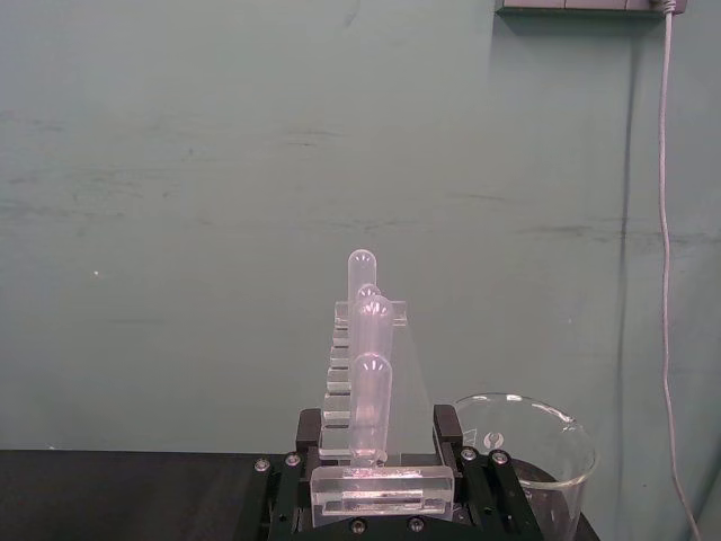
Distance from the spot at (263, 65) to the spot at (83, 49) in millimetres? No need to be exact.
260 millimetres
Which is closest to the camera between the spot at (83, 49) and the spot at (517, 308)?
the spot at (83, 49)
Camera distance of the spot at (263, 65) in millimetres? No need to be exact.
648 millimetres
So how far away from us is the spot at (539, 41) in this picture in millimetres? No need to be exact.
648 millimetres
Where along the depth axis is the spot at (126, 516), counting from the camera in millimetres? No need to be exact.
349 millimetres
Distance of the spot at (165, 44) from the lens in millimetres? No need to be exact.
638 millimetres
